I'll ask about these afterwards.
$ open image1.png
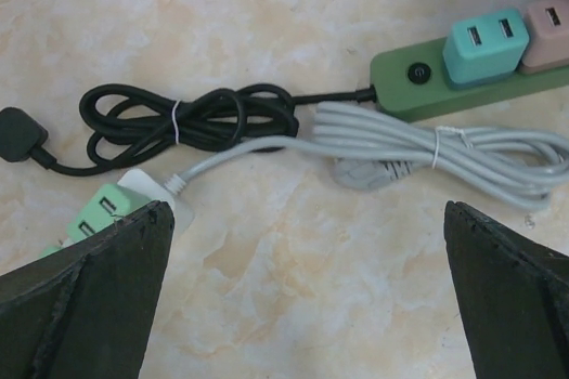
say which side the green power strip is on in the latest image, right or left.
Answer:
Right.
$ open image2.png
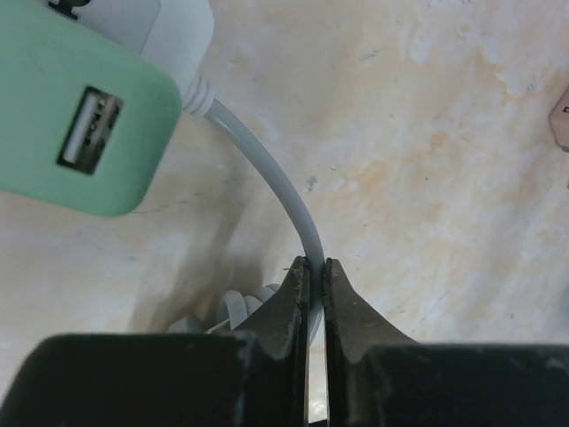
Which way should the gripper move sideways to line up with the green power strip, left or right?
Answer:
Left.
